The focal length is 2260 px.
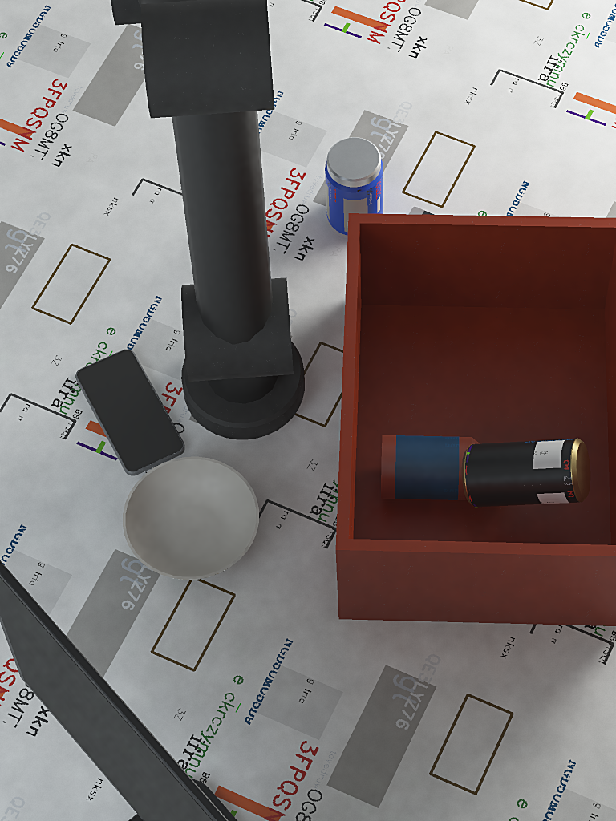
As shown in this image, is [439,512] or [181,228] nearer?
[439,512]

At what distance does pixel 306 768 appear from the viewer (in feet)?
7.569

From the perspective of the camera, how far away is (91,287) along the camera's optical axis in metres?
2.596

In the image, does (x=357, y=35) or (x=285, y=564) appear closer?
(x=285, y=564)

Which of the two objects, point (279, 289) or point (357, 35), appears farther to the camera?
point (357, 35)

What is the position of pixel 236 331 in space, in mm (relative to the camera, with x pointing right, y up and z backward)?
(-74, 82, -2347)

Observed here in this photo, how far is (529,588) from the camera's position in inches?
90.47

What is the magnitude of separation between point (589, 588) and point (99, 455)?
22.30 inches

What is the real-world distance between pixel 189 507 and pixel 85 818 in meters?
0.361

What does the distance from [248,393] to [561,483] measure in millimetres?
370

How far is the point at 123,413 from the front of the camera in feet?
8.218

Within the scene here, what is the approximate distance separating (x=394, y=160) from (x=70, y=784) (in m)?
0.841

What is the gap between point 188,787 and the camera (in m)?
1.834

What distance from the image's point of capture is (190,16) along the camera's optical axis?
1.995 m

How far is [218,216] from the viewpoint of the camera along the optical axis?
217.5 cm

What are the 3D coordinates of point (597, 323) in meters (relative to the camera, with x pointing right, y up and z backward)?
(0.326, 0.098, -2.549)

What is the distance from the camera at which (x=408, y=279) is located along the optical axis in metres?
2.519
